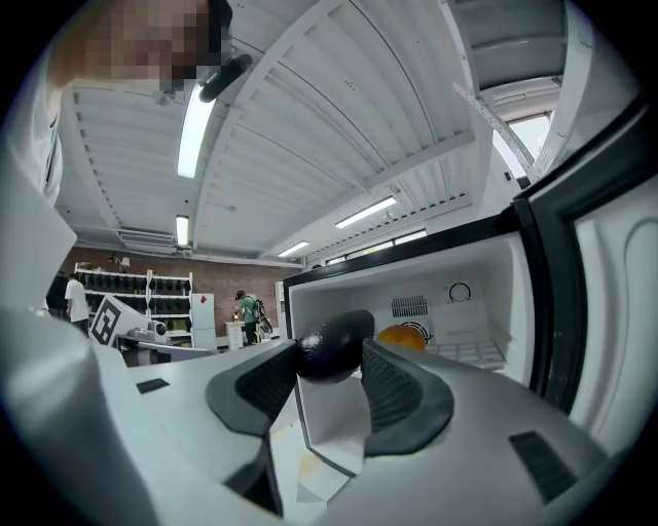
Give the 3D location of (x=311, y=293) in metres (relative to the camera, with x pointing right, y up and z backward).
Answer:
(-0.043, -0.071, -0.358)

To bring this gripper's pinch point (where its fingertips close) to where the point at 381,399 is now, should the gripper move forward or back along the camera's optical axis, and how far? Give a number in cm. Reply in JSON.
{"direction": "back", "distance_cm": 3.6}

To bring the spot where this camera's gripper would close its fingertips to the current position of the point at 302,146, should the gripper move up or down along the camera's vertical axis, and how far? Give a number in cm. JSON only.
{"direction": "up", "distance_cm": 141.2}

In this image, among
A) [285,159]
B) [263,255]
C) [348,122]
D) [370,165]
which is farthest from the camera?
[263,255]

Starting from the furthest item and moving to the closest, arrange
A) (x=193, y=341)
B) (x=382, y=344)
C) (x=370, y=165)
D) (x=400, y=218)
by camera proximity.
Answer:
1. (x=400, y=218)
2. (x=193, y=341)
3. (x=370, y=165)
4. (x=382, y=344)

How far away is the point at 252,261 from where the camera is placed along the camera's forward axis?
4218 millimetres

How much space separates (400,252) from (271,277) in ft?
16.478

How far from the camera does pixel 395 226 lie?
373.0 centimetres

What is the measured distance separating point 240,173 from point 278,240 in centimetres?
217.3

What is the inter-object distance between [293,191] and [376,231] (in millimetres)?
2560

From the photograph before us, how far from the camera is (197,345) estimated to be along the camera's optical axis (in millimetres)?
2572

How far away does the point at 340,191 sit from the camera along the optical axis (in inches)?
97.65

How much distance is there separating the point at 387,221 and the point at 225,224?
374.0 centimetres

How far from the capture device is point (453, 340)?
0.871 ft

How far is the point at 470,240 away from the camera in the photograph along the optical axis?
0.126m

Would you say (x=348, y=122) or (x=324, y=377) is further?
(x=348, y=122)

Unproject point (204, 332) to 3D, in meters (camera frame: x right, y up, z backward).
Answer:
(-2.822, -1.566, -2.772)

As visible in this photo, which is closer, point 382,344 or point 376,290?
point 382,344

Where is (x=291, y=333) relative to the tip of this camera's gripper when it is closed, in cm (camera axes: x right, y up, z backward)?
(-7.5, -9.9, -20.7)

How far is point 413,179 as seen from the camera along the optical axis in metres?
2.243

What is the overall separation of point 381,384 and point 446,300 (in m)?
0.314

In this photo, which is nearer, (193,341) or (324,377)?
(324,377)

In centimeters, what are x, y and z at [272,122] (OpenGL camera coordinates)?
(-56.6, 140.4, -119.3)

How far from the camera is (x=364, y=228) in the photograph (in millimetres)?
4058

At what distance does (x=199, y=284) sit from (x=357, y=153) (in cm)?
444.7

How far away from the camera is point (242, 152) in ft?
4.742

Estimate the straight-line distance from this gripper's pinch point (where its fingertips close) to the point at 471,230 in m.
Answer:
0.174
